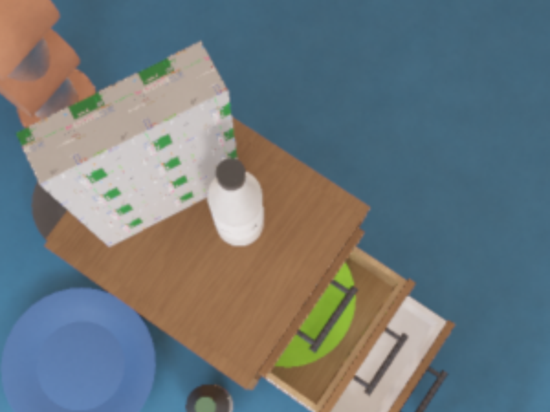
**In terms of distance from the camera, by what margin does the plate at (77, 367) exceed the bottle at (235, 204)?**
~0.48 m

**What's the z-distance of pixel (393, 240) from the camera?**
~1.36 m

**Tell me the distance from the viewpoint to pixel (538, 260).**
~1.35 m

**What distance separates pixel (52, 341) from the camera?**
~1.31 m

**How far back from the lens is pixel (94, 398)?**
~1.29 m

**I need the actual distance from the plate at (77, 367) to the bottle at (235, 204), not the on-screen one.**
~0.63 m

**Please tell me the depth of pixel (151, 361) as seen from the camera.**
~1.29 m

